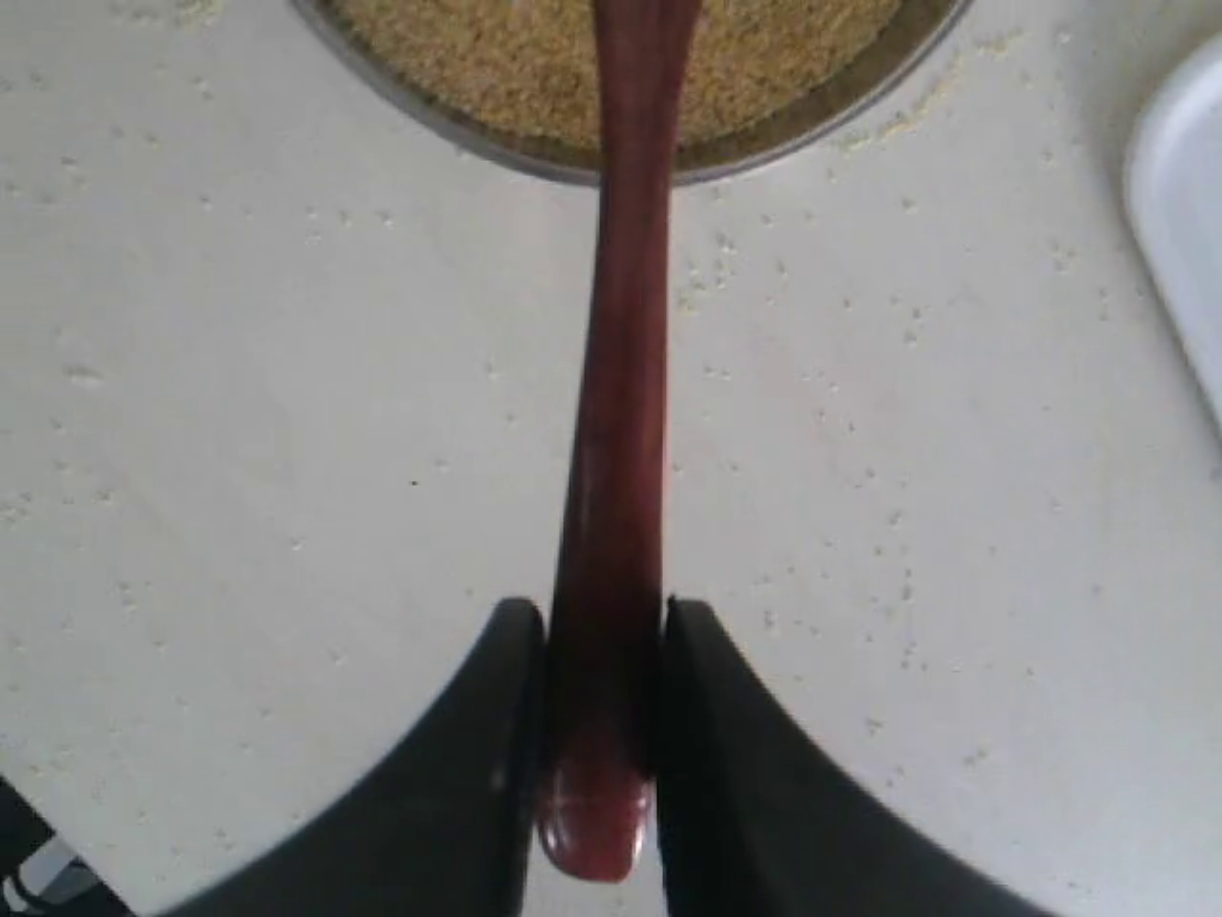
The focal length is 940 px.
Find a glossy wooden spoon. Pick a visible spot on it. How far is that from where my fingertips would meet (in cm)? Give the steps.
Where the fingertips would meet: at (602, 668), depth ~ 12.0 cm
Glossy wooden spoon: at (596, 784), depth ~ 10.1 cm
Ahead = object depth - fingertip depth = 10.1 - 12.0 = -1.9 cm
Right of the fingertips ~ -0.1 cm
Down from the fingertips ~ 0.7 cm
Distance = sqrt(ahead**2 + right**2 + down**2) = sqrt((-1.9)**2 + (-0.1)**2 + 0.7**2) = 2.0 cm
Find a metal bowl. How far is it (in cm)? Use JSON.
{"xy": [774, 138], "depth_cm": 17.5}
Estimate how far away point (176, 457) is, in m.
0.242
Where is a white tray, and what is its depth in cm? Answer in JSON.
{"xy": [1173, 191], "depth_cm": 23.9}
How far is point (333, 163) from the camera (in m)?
0.222
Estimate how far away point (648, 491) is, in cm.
10.7
